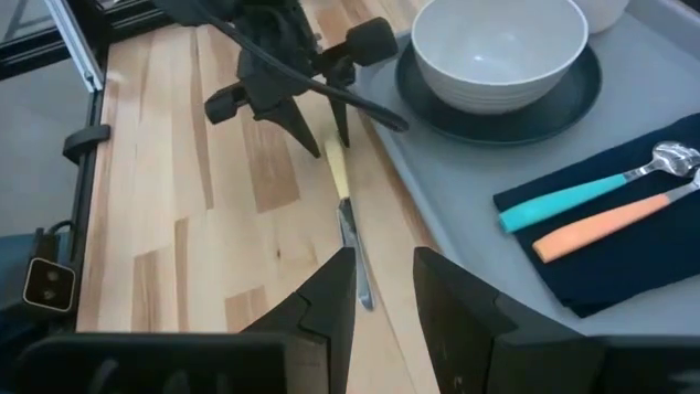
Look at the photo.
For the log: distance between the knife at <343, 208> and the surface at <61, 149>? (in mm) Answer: 388 millimetres
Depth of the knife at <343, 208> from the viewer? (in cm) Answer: 33.8 centimetres
